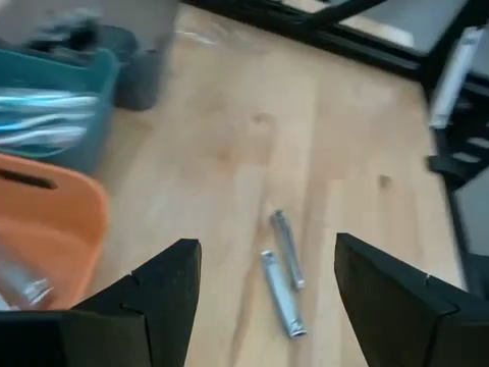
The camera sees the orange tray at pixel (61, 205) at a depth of 10.1 inches.
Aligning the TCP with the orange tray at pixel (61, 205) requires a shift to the left.
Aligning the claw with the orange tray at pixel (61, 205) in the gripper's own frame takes 5.8 inches to the left and 1.8 inches down.
